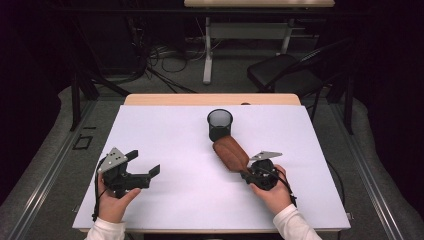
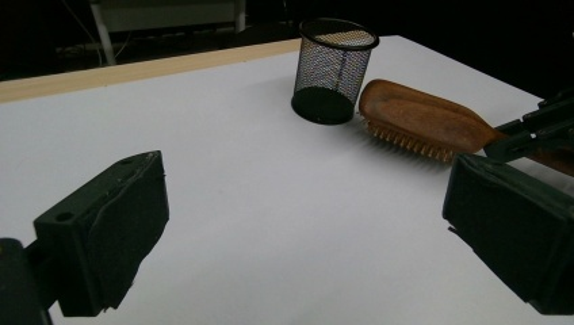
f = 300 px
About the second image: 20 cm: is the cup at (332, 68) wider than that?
no

